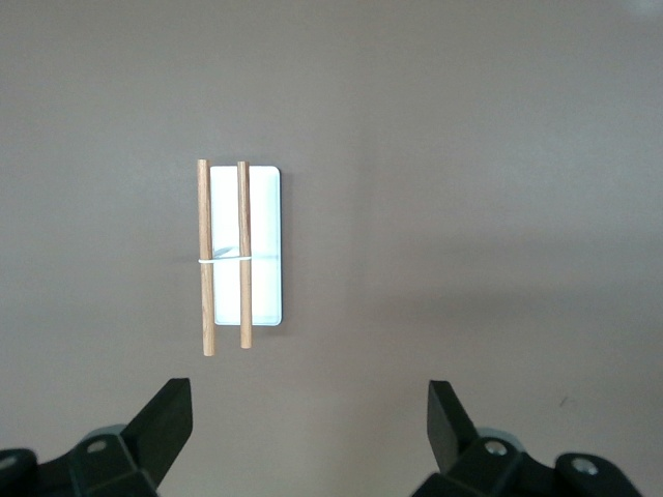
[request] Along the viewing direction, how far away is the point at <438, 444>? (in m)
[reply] Its depth is about 0.133 meters.
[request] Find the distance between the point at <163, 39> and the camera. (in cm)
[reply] 58.2 centimeters from the camera.
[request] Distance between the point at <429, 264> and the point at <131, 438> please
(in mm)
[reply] ~539 millimeters
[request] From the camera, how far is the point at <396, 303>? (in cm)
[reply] Its depth is about 62.1 centimeters.
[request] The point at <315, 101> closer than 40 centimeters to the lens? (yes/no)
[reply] No.
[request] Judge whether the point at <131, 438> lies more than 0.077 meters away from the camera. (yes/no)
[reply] Yes.
